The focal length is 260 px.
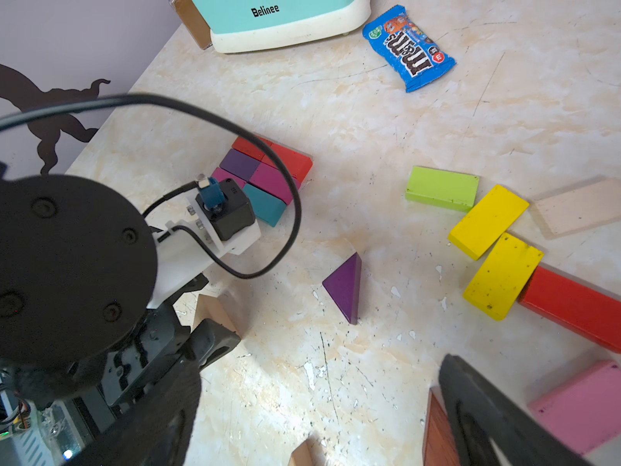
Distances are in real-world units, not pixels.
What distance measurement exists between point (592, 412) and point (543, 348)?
3.9 cm

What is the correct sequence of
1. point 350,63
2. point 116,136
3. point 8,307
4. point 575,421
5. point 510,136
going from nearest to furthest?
point 8,307 < point 575,421 < point 510,136 < point 350,63 < point 116,136

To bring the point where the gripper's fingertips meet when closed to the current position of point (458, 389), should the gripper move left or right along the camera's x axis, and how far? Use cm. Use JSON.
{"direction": "right", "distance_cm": 4.5}

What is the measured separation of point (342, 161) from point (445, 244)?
0.143m

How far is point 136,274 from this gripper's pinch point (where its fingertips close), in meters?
0.079

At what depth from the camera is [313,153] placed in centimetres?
32.8

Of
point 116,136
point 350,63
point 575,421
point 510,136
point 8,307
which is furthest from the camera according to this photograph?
point 116,136

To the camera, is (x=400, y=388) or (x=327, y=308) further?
(x=327, y=308)

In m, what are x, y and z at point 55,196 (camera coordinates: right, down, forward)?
(-0.082, -0.011, 0.086)

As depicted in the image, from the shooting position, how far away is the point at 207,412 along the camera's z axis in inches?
10.49

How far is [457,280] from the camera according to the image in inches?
8.95

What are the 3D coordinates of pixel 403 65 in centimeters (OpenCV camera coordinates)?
(11.3, -19.1, 30.7)

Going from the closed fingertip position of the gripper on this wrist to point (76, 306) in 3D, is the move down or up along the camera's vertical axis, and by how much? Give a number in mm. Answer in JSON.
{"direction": "up", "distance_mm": 25}

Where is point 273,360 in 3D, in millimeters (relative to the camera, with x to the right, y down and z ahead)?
(-35, 115, 261)

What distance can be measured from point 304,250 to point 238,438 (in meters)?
0.174

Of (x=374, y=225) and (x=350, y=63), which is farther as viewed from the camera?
(x=350, y=63)

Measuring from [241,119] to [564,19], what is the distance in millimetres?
410

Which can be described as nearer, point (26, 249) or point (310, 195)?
point (26, 249)

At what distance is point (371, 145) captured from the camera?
30.3 centimetres

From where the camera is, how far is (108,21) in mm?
540

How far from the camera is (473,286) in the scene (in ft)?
0.685

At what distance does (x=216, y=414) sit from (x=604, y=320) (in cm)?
32.6

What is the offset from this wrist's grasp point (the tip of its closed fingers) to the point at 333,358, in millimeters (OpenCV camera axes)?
(18, 59, 146)

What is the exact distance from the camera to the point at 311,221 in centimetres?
29.8

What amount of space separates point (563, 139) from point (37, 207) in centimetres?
36.2

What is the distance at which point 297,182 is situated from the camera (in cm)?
30.9

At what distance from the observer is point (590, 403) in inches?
6.51
